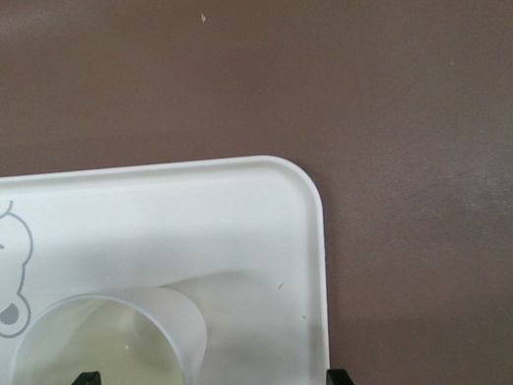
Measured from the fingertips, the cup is 0.09 metres away.
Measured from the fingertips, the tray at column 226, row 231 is 0.09 metres away.
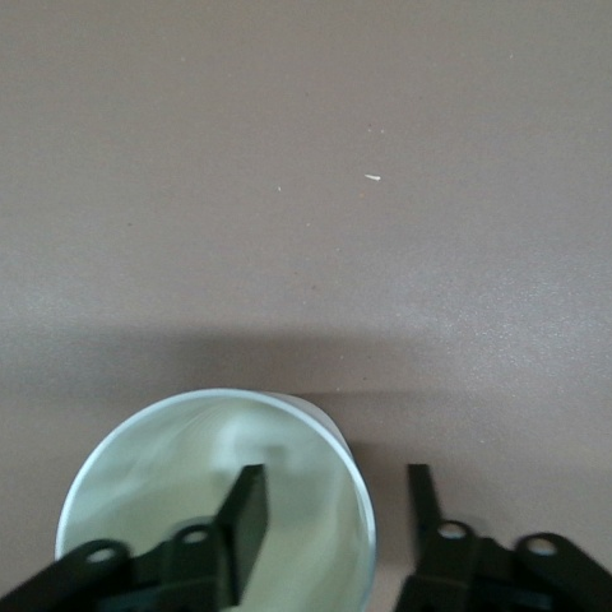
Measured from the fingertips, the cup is 0.05 metres away.
